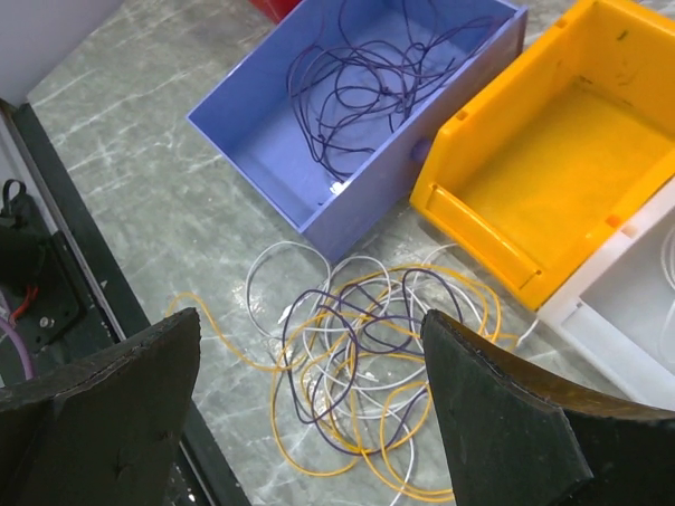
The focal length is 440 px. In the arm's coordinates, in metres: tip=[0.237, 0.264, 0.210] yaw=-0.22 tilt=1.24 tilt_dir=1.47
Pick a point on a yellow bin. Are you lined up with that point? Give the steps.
Yellow bin: pixel (554, 155)
Where the gripper would land, going straight down: (408, 377)
Gap right in the picture ≈ 0.124 m
Gap up in the picture ≈ 0.164 m
Picture right, in the arm's axes = (cos(yaw), sin(yaw)) = (cos(-0.22), sin(-0.22)) = (0.976, -0.218)
Picture up, in the arm's axes = (-sin(yaw), cos(yaw)) = (0.218, 0.976)
Move = gap right × picture right + gap up × picture up = 0.124 × (0.976, -0.218) + 0.164 × (0.218, 0.976) = (0.157, 0.133) m
Goal = tip + move = (0.237, 0.264) + (0.157, 0.133) = (0.394, 0.397) m
Distance to move = √(0.157² + 0.133²) = 0.206 m
Lined up (within 0.02 m)? 0.206 ≥ 0.02, so no
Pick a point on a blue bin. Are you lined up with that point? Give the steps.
Blue bin: pixel (246, 117)
Where the gripper would land, going straight down: (408, 377)
Gap right in the picture ≈ -0.137 m
Gap up in the picture ≈ 0.244 m
Picture right, in the arm's axes = (cos(yaw), sin(yaw)) = (cos(-0.22), sin(-0.22)) = (0.976, -0.218)
Picture up, in the arm's axes = (-sin(yaw), cos(yaw)) = (0.218, 0.976)
Move = gap right × picture right + gap up × picture up = -0.137 × (0.976, -0.218) + 0.244 × (0.218, 0.976) = (-0.081, 0.268) m
Goal = tip + move = (0.237, 0.264) + (-0.081, 0.268) = (0.156, 0.532) m
Distance to move = √((-0.081)² + 0.268²) = 0.280 m
Lined up (within 0.02 m)? 0.280 ≥ 0.02, so no
